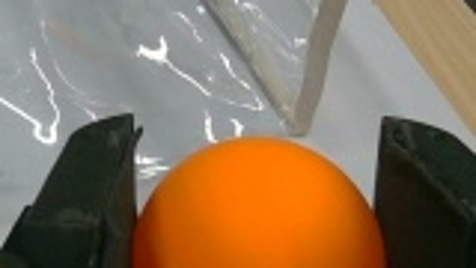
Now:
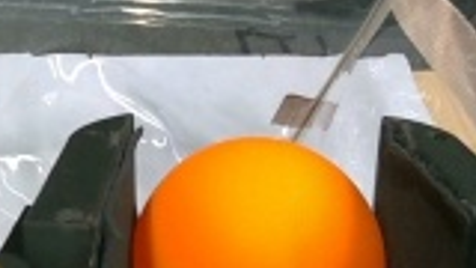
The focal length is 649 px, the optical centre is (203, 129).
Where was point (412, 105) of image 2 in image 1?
out of view
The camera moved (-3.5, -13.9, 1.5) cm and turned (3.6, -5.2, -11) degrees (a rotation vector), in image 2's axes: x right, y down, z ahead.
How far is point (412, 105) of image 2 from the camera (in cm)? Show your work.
Match in image 1: out of view, so can't triangulate
Estimated depth ≈ 47.7 cm
